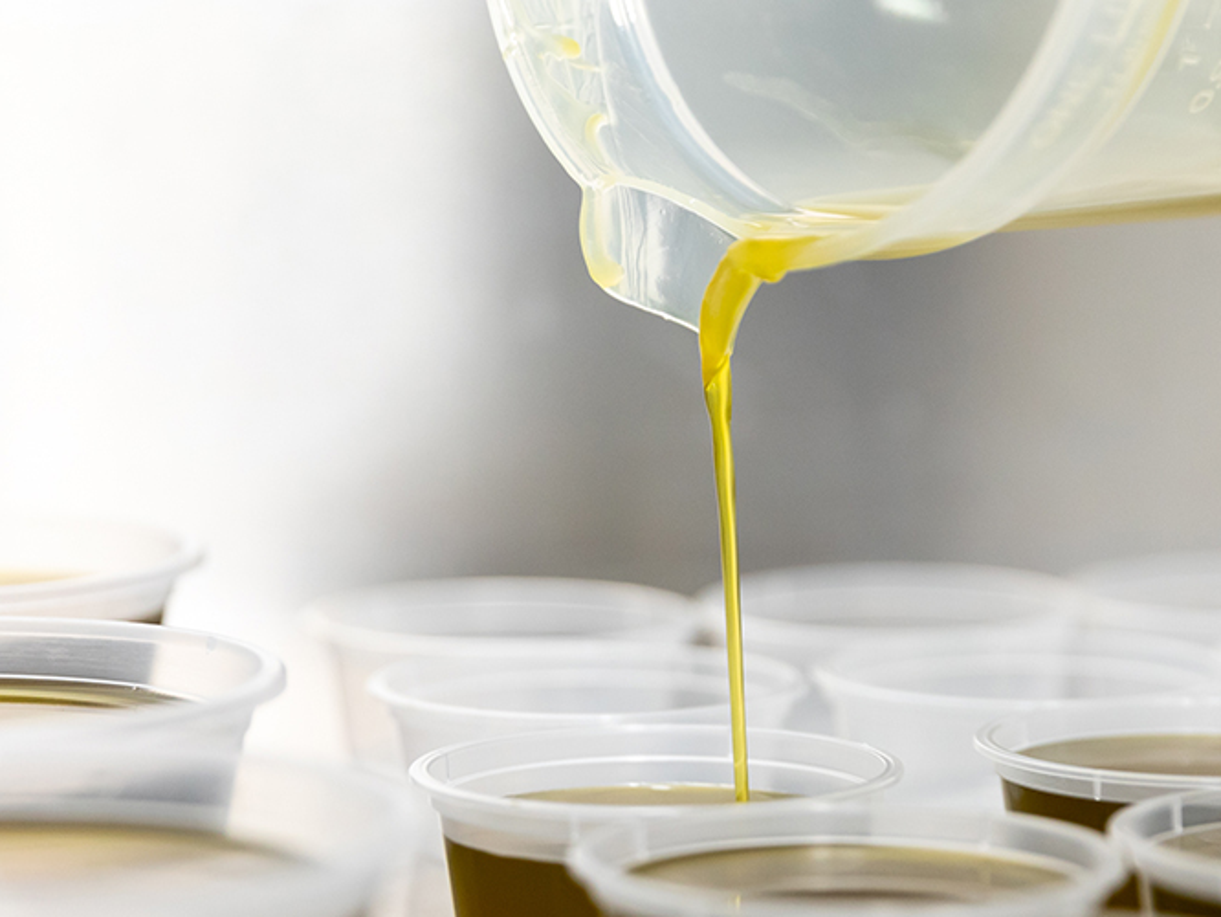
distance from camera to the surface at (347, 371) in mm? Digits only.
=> 538
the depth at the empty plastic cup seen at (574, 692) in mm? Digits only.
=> 476
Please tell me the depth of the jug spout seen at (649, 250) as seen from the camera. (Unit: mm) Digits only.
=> 406
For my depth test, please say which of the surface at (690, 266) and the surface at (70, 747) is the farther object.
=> surface at (690, 266)
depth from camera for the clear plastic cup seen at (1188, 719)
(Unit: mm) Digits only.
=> 430
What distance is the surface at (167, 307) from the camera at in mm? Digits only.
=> 524
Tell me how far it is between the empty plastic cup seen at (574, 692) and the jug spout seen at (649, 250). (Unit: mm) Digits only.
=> 97
